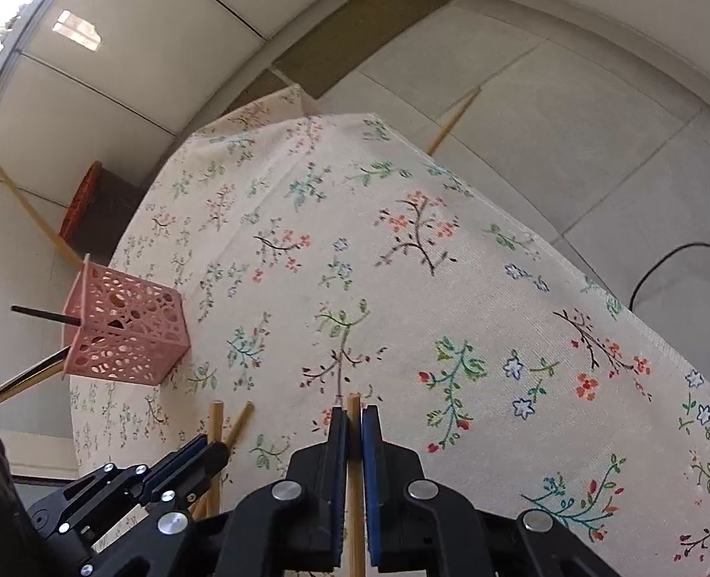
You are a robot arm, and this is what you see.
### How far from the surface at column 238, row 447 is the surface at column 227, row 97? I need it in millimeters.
~1112 mm

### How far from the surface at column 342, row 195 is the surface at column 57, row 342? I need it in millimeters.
~844 mm

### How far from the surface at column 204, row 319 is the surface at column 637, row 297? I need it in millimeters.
~453 mm

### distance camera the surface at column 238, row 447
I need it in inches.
~8.8 in

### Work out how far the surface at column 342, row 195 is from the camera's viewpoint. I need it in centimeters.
~24.1 cm

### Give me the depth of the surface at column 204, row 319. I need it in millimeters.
~289 mm

